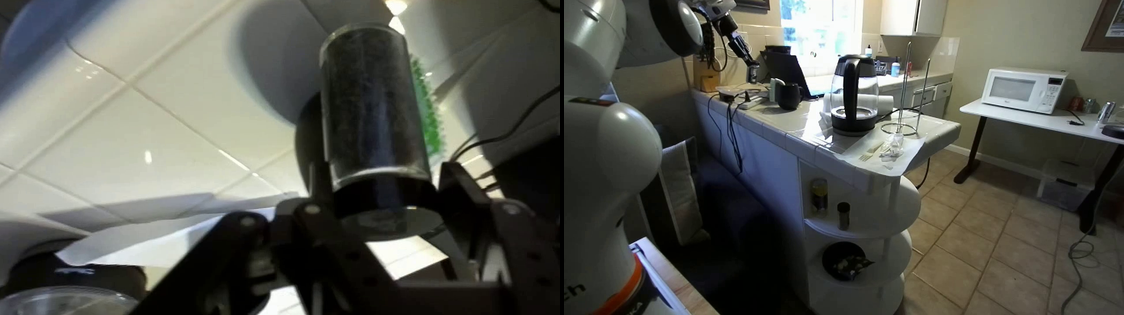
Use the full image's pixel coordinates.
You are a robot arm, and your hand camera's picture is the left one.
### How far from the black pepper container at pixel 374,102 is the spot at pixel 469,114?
285 mm

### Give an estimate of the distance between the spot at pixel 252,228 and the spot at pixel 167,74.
260 mm

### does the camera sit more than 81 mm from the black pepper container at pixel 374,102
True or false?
true

